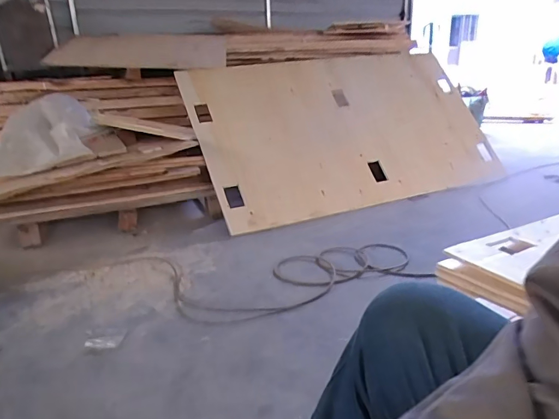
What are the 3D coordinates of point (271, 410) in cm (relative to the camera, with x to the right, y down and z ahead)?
(-2.0, 48.7, 102.9)

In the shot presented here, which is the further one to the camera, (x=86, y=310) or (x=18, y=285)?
(x=18, y=285)

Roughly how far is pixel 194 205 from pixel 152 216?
229mm

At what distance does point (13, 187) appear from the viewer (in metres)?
1.810

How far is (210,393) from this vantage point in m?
1.092

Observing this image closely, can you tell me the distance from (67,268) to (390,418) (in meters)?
1.695

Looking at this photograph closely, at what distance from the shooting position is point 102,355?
126.9 cm

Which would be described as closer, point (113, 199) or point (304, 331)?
point (304, 331)

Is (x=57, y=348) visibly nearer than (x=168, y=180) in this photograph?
Yes

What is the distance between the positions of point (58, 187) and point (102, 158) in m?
0.244

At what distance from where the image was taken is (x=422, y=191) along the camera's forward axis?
265.3cm

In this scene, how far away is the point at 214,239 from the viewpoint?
6.754ft

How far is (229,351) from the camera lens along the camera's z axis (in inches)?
49.95

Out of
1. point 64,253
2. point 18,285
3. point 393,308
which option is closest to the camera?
point 393,308

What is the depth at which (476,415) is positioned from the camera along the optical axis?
308 mm

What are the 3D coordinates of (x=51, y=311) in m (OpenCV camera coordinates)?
(-0.805, 0.359, 1.496)

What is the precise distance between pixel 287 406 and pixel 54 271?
1250mm

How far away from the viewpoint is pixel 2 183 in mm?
1819

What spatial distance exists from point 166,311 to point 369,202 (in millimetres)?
1416

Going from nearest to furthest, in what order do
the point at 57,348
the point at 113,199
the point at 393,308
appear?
the point at 393,308 < the point at 57,348 < the point at 113,199

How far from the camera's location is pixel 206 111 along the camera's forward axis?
2.743 metres

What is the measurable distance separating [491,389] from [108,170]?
1983 millimetres

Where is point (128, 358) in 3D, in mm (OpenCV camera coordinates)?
(-448, 442, 1257)
